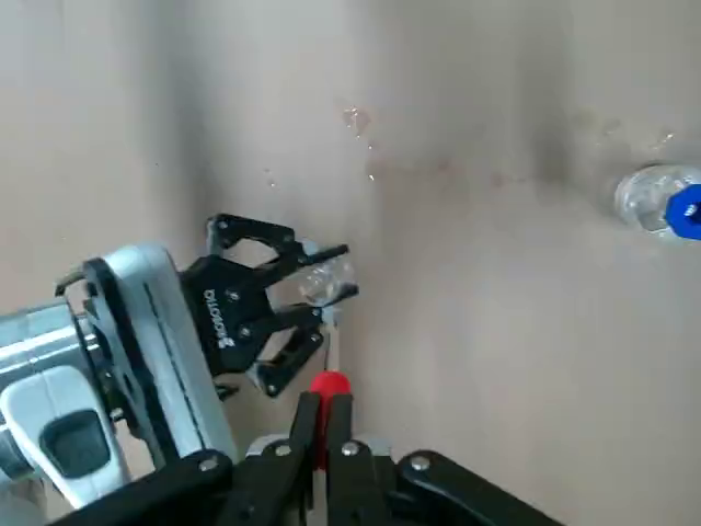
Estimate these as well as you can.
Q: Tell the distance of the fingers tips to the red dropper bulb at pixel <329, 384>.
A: 12 mm
